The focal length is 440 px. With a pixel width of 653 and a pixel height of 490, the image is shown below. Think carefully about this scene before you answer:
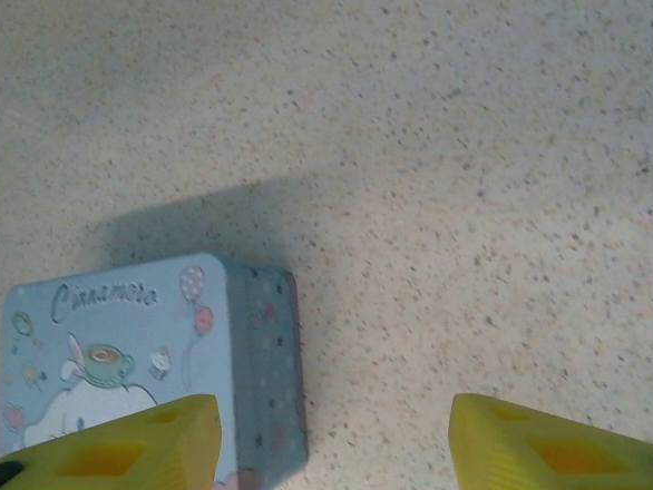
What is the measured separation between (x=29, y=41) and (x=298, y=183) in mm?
351

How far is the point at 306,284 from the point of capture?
272mm

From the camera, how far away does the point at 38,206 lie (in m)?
0.392

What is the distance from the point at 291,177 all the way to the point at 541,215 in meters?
0.150

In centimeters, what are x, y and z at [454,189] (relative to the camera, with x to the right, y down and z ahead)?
(7.1, -3.1, 24.2)

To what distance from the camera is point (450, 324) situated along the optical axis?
233mm

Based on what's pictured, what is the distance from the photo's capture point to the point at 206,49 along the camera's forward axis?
33.3 cm

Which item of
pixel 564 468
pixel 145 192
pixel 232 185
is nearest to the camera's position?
pixel 564 468

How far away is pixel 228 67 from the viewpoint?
321 millimetres

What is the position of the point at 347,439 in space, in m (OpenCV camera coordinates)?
(0.012, 0.112, 0.248)

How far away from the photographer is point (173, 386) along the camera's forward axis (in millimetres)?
210

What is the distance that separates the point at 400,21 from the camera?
270 millimetres

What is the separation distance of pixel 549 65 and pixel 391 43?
92 mm

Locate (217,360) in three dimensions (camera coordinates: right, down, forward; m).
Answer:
(-0.051, 0.054, 0.202)

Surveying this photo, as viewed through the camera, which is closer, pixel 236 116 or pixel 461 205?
pixel 461 205

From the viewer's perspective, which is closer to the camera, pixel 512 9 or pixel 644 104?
pixel 644 104

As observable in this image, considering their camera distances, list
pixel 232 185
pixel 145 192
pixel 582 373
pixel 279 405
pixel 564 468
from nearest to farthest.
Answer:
pixel 564 468 < pixel 582 373 < pixel 279 405 < pixel 232 185 < pixel 145 192

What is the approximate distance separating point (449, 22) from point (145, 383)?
26.2 cm

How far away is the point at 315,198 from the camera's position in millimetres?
277

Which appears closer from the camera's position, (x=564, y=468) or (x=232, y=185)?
(x=564, y=468)

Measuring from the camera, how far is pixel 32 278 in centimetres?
38.2

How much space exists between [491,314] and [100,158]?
0.328 metres

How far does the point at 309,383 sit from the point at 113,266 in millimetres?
190
